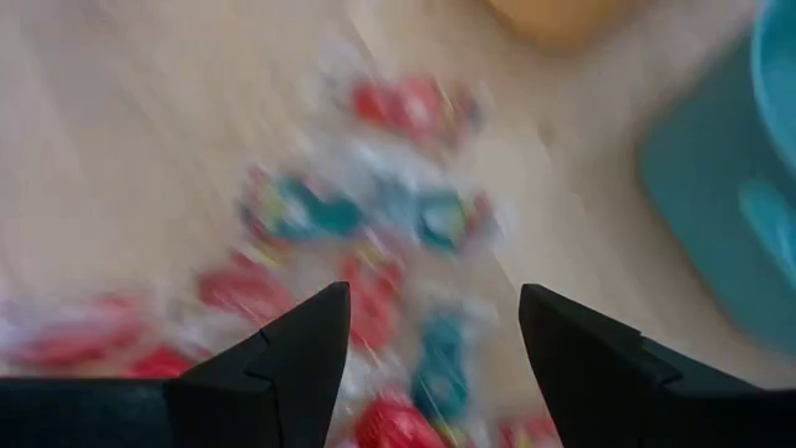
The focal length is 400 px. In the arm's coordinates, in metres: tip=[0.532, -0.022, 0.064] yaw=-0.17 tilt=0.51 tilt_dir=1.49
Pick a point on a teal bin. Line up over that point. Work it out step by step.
Teal bin: pixel (719, 147)
Going straight down, the gripper lands at: (431, 292)
Gap right in the image ≈ 0.087 m
Gap up in the image ≈ 0.044 m
Image right, in the arm's axes = (cos(yaw), sin(yaw)) = (cos(-0.17), sin(-0.17)) = (0.986, -0.169)
Image up, in the arm's axes = (-sin(yaw), cos(yaw)) = (0.169, 0.986)
Move = gap right × image right + gap up × image up = 0.087 × (0.986, -0.169) + 0.044 × (0.169, 0.986) = (0.093, 0.029) m
Target = tip + move = (0.532, -0.022) + (0.093, 0.029) = (0.625, 0.007) m
Distance to move = √(0.093² + 0.029²) = 0.097 m
Already lined up (within 0.02 m)? 0.097 ≥ 0.02, so no
